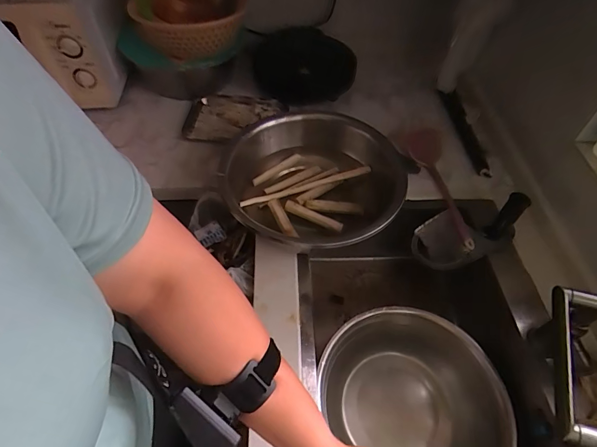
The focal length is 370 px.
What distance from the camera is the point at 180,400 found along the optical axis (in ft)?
1.055

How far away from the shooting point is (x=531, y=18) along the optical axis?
81.3cm

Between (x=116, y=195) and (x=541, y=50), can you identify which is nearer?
(x=116, y=195)

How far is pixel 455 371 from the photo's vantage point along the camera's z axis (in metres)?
0.665

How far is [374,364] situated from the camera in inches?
29.06

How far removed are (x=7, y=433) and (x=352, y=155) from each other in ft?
2.316

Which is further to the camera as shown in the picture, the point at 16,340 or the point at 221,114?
the point at 221,114

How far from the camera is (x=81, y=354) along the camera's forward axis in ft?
0.672

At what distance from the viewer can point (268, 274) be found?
26.91 inches

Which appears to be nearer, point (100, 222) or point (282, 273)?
point (100, 222)

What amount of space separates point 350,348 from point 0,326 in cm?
64.8

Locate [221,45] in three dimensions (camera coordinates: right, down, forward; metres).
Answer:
(-0.171, -0.397, 0.815)

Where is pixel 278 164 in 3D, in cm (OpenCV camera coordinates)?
(-4.1, -12.6, 77.8)

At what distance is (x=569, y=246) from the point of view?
810 mm

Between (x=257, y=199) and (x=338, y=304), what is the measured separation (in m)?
0.318

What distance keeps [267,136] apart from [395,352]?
1.687 ft

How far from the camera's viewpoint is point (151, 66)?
2.983ft

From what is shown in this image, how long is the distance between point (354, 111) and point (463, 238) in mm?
452

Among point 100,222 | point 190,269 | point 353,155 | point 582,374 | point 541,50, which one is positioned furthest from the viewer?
point 541,50

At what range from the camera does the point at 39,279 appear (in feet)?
0.603

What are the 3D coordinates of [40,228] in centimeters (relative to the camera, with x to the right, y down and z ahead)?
(-13.0, 0.3, 18.5)

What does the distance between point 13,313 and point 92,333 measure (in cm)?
5.3

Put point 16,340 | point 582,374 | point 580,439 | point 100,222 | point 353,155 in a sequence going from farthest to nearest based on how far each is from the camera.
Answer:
point 353,155, point 582,374, point 580,439, point 100,222, point 16,340
